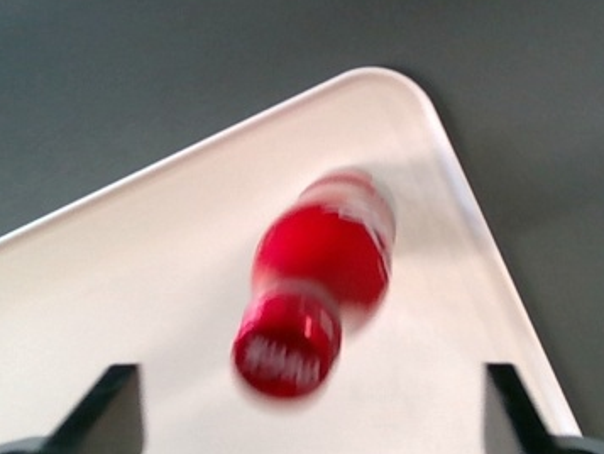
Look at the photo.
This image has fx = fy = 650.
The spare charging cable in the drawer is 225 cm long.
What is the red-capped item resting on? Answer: The red-capped bottle is on the white tray.
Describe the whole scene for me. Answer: A small bottle with a red cap and red label sits on a white tray with rounded corners, and the image is a bit blurry. The tray rests on a plain dark grey surface. Two dark gripper fingers poke in at the bottom left and bottom right.
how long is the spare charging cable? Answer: The spare charging cable is 225 cm long.
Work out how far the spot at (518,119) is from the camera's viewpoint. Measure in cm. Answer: 32.8
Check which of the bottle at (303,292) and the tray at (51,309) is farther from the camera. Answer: tray
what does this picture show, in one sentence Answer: A wrist-camera view of a red-capped bottle on a white tray, with gripper fingertips at the lower edges.
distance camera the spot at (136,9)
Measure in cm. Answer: 34.0
